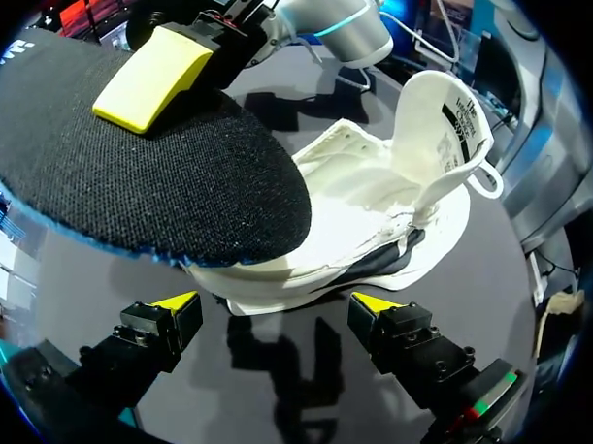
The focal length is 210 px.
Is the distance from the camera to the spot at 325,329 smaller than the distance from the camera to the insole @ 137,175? no
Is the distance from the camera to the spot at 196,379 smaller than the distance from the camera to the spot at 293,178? no
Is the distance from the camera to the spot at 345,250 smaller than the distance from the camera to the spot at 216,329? yes
